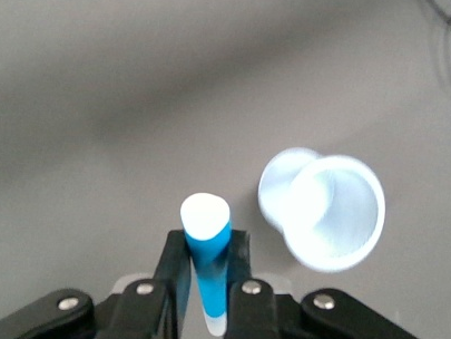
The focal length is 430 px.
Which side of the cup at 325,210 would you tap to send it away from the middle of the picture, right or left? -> left
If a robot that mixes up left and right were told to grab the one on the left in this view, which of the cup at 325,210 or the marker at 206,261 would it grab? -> the cup
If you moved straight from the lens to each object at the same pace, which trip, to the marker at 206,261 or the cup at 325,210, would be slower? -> the cup
